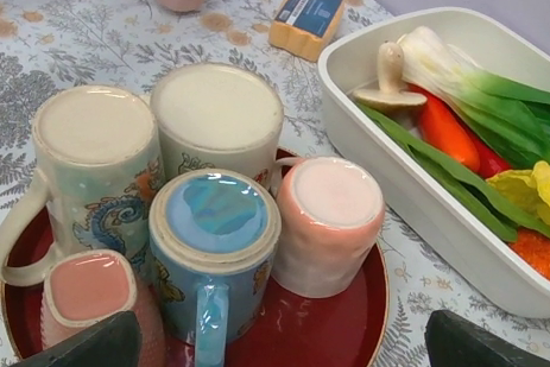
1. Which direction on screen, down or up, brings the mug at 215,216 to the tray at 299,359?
down
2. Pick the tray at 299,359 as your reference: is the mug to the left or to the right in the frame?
left
